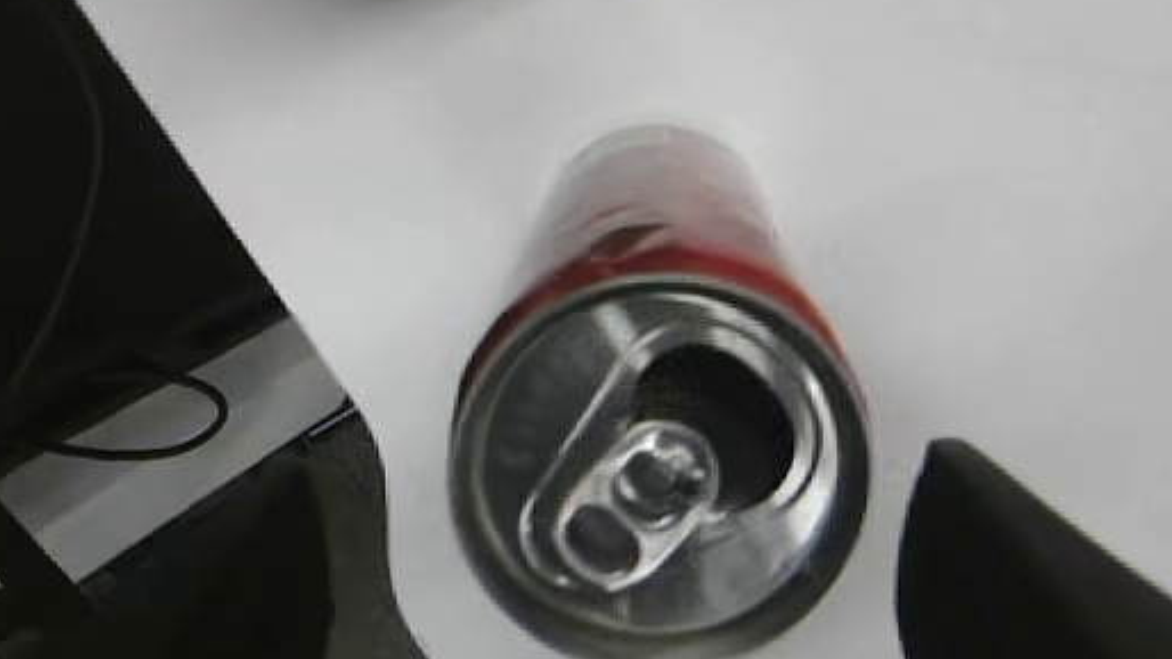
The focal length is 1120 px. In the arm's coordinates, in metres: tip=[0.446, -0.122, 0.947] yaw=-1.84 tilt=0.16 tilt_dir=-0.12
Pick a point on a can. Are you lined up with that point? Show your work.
Can: pixel (660, 438)
Where the gripper would land: (622, 464)
Gap right in the image ≈ 0.004 m
Gap up in the image ≈ 0.003 m
Image right, in the arm's axes = (cos(yaw), sin(yaw)) = (cos(-1.84), sin(-1.84)) = (-0.266, -0.964)
Image up, in the arm's axes = (-sin(yaw), cos(yaw)) = (0.964, -0.266)
Move = gap right * image right + gap up * image up = 0.004 * (-0.266, -0.964) + 0.003 * (0.964, -0.266) = (0.002, -0.005) m
New position = tip + move = (0.446, -0.122) + (0.002, -0.005) = (0.448, -0.127) m
Length of the move = sqrt(0.002^2 + (-0.005)^2) = 0.005 m
Lined up (within 0.02 m)? 0.005 < 0.02, so yes
